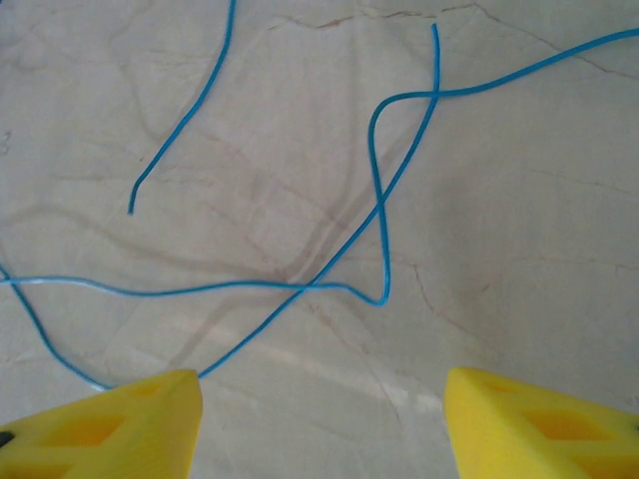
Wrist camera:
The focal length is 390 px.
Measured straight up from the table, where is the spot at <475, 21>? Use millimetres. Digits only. 0
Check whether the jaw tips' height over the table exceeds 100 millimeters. no
